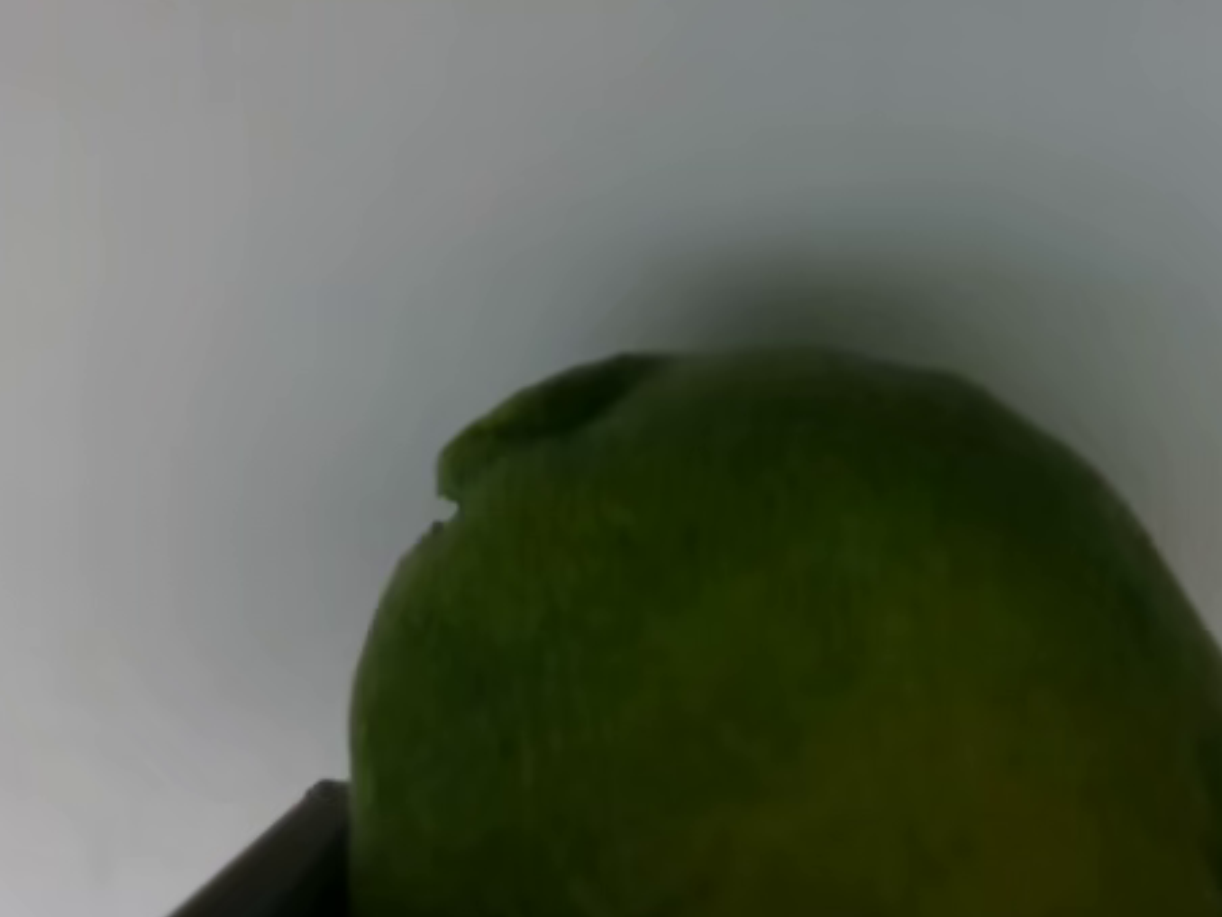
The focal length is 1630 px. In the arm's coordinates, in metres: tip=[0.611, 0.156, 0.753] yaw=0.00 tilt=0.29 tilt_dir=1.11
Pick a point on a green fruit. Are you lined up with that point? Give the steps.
Green fruit: at (825, 712)
Where the gripper would land: (870, 822)
Offset right in the image ≈ -0.008 m
Offset up in the image ≈ 0.020 m
Image right, in the arm's axes = (cos(yaw), sin(yaw)) = (cos(0.00), sin(0.00)) = (1.000, 0.000)
Image up, in the arm's axes = (-sin(yaw), cos(yaw)) = (0.000, 1.000)
Move = offset right × image right + offset up × image up = -0.008 × (1.000, 0.000) + 0.020 × (0.000, 1.000) = (-0.008, 0.020) m
New position = tip + move = (0.611, 0.156) + (-0.008, 0.020) = (0.603, 0.176) m
Length of the move = √((-0.008)² + 0.020²) = 0.022 m
Lined up (within 0.02 m)? 0.022 ≥ 0.02, so no
